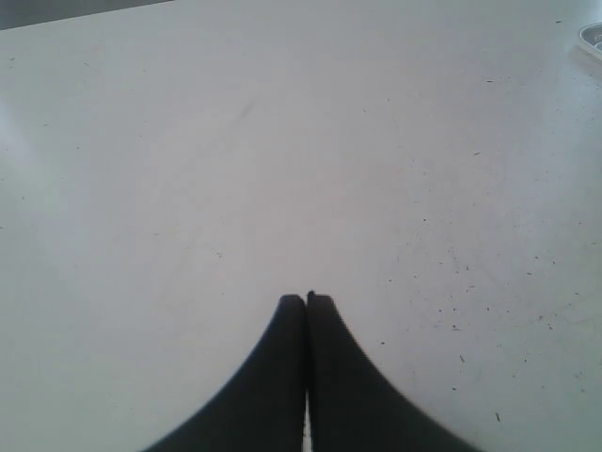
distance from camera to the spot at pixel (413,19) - 21.4 inches
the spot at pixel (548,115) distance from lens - 14.7 inches
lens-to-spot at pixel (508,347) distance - 9.2 inches
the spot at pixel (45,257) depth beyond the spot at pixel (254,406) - 9.6 inches
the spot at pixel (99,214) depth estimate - 13.4 inches
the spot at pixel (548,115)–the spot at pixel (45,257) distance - 15.3 inches
